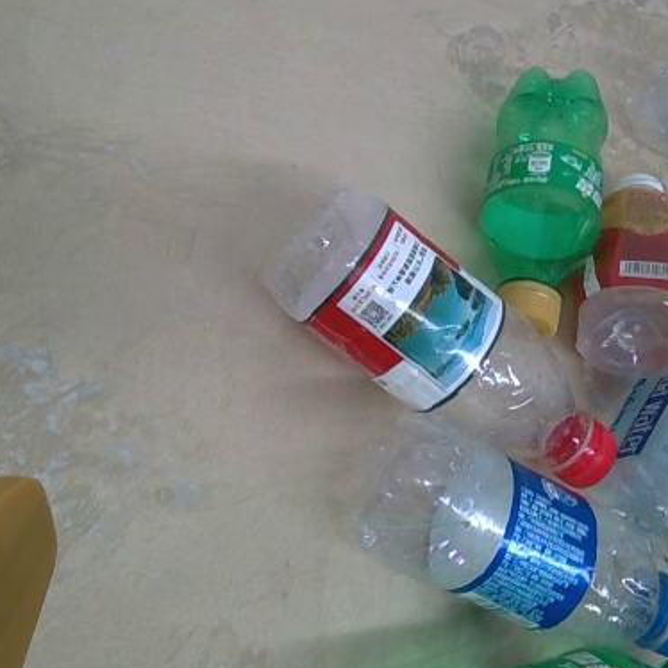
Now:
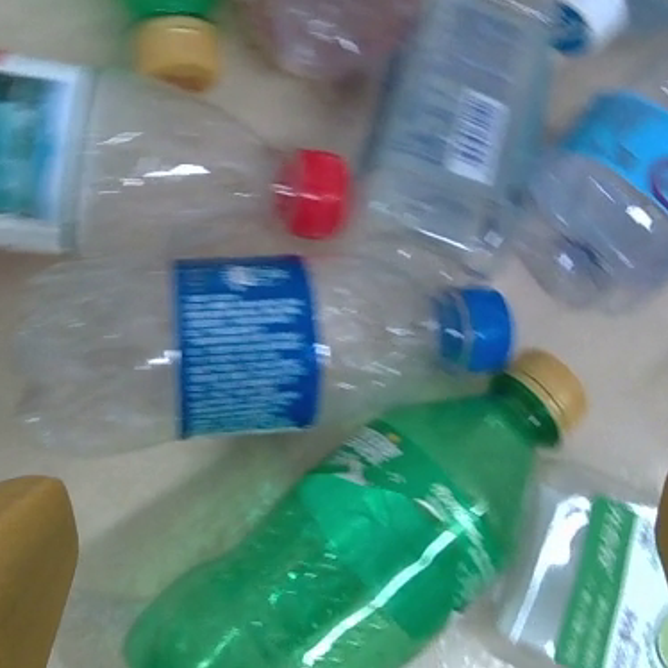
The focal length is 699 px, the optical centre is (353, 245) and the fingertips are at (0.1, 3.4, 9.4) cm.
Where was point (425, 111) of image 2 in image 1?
out of view
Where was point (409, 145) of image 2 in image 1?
out of view
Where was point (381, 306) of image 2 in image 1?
[631, 561]
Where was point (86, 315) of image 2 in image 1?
[450, 464]
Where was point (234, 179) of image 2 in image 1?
[549, 414]
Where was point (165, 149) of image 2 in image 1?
[522, 372]
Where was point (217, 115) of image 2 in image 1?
[553, 364]
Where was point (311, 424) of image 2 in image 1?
[550, 627]
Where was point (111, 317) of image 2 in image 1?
[461, 474]
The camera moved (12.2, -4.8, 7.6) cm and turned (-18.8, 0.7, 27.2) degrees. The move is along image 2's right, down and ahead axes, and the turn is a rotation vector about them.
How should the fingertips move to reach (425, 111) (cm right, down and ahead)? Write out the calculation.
Same point in image 1: out of view, so can't triangulate
Estimated depth ~ 23.8 cm
Right of the camera = (x - centre x) * depth / focal length = (425 - 353) * 23.8 / 699 = 2.5 cm
Down from the camera = (y - centre y) * depth / focal length = (111 - 245) * 23.8 / 699 = -4.6 cm
Offset = (right, down, depth) - fingertips = (2.5, -4.6, 23.8) - (0.1, 3.4, 9.4) = (2.4, -8.0, 14.4) cm
Between the fingers? no
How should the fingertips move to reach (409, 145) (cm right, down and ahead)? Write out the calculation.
Same point in image 1: out of view, so can't triangulate
Estimated depth ~ 23.5 cm
Right of the camera = (x - centre x) * depth / focal length = (409 - 353) * 23.5 / 699 = 1.9 cm
Down from the camera = (y - centre y) * depth / focal length = (145 - 245) * 23.5 / 699 = -3.4 cm
Offset = (right, down, depth) - fingertips = (1.9, -3.4, 23.5) - (0.1, 3.4, 9.4) = (1.8, -6.8, 14.1) cm
Between the fingers? no
